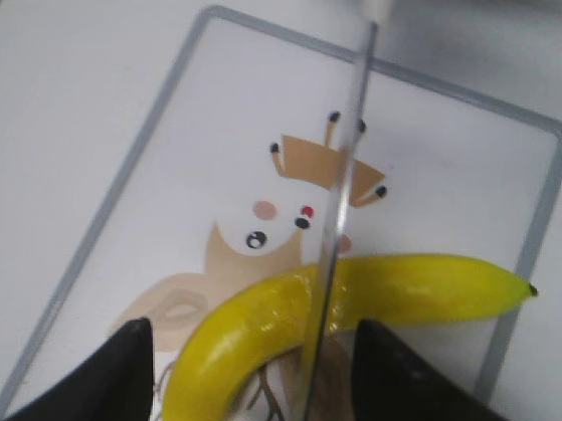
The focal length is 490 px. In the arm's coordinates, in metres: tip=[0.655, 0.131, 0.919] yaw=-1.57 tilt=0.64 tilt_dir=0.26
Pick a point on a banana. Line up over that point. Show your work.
Banana: pixel (256, 326)
Spot straight below the gripper: (298, 360)
Offset right in the picture ≈ -0.016 m
Offset up in the picture ≈ 0.015 m
Picture right, in the arm's axes = (cos(yaw), sin(yaw)) = (cos(-1.57), sin(-1.57)) = (0.001, -1.000)
Picture up, in the arm's axes = (-sin(yaw), cos(yaw)) = (1.000, 0.001)
Move = offset right × picture right + offset up × picture up = -0.016 × (0.001, -1.000) + 0.015 × (1.000, 0.001) = (0.015, 0.016) m
Target = tip + move = (0.655, 0.131) + (0.015, 0.016) = (0.670, 0.147) m
Length of the move = √(0.015² + 0.016²) = 0.022 m
Lined up already (within 0.02 m)? 0.022 ≥ 0.02, so no
